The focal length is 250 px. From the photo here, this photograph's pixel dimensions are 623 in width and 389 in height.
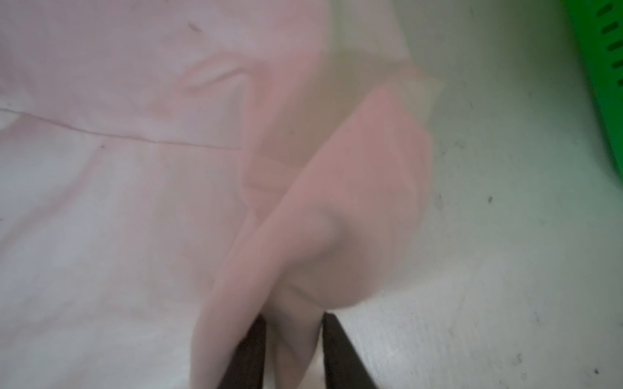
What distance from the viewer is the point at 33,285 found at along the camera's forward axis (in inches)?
4.06

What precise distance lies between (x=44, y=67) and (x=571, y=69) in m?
0.254

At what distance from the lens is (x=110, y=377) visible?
10.8 cm

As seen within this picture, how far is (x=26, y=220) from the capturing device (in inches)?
4.02

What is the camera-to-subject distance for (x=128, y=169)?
4.23 inches

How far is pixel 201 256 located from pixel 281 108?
0.075 m

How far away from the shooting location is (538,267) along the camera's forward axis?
13.3cm

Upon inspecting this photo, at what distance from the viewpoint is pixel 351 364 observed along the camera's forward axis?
0.070 m

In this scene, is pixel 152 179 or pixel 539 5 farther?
pixel 539 5

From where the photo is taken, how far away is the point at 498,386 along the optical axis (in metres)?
0.132

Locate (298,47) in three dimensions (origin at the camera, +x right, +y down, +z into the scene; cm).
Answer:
(-0.7, -6.6, 11.6)

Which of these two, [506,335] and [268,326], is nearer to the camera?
[268,326]

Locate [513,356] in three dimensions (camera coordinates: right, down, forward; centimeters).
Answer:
(9.9, 7.5, 13.3)

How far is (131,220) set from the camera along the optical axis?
108 mm

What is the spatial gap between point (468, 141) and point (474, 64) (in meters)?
0.036

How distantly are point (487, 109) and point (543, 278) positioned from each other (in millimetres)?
83

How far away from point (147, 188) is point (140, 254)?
0.029 meters

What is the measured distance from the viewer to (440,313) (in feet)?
0.420

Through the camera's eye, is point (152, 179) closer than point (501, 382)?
Yes

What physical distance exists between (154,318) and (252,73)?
0.117 metres

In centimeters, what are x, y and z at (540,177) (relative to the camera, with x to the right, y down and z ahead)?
(11.3, -0.8, 13.2)
